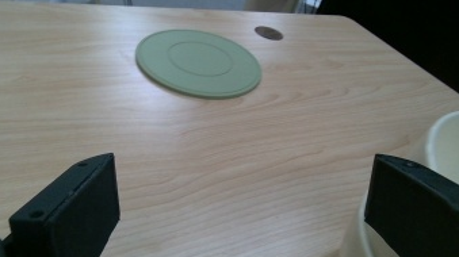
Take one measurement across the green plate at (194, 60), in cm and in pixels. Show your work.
Actual size: about 15.3 cm
Edges: (138, 51), (260, 76)
Size in pixels = sqrt((260 - 138)^2 + (76 - 51)^2) = 125 px
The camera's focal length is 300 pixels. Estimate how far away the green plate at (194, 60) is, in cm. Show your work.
Distance = focal length * actual size / size in pixels = 300 * 15.3 / 125 = 36.7 cm
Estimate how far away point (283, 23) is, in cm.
52.6
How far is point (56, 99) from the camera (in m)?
0.28
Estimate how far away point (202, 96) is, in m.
0.32
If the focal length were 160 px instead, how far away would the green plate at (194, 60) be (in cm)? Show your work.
Distance = focal length * actual size / size in pixels = 160 * 15.3 / 125 = 19.6 cm
